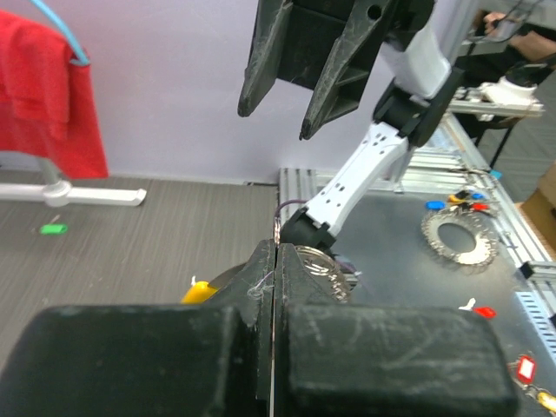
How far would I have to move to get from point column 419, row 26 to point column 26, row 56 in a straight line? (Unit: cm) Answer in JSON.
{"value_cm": 49.0}
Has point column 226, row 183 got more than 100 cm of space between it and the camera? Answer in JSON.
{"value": false}
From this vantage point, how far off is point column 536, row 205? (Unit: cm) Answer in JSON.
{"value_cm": 105.0}
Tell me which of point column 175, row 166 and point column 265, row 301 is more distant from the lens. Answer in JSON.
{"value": "point column 175, row 166"}
